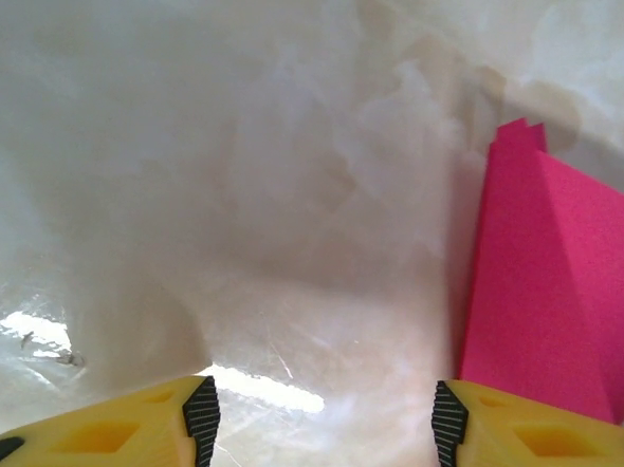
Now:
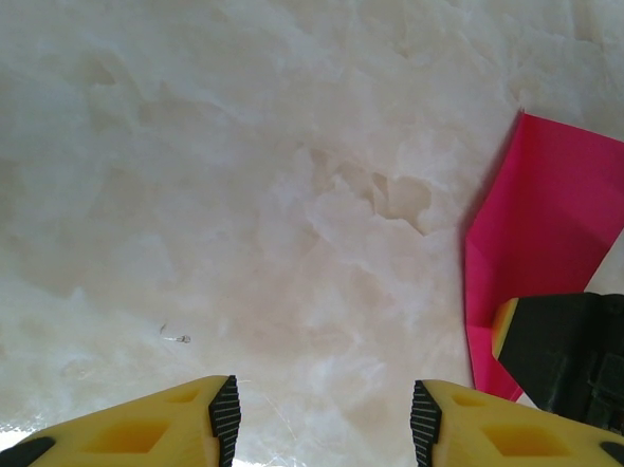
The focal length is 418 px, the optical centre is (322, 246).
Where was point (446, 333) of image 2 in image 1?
hidden
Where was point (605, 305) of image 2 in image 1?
moved
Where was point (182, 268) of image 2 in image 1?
[64, 228]
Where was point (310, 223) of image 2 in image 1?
[341, 157]
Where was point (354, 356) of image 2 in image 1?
[392, 394]
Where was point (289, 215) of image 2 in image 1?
[299, 136]
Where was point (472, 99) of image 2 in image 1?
out of view
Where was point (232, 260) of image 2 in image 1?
[172, 218]
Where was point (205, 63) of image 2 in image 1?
out of view
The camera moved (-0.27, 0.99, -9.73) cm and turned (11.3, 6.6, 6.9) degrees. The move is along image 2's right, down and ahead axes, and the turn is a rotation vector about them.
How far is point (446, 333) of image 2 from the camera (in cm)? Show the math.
Same point in image 1: hidden, so can't triangulate
Depth by eye ≈ 24.0 cm
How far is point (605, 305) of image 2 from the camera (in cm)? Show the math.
Same point in image 1: it moved, so can't triangulate
Depth by eye ≈ 18.0 cm
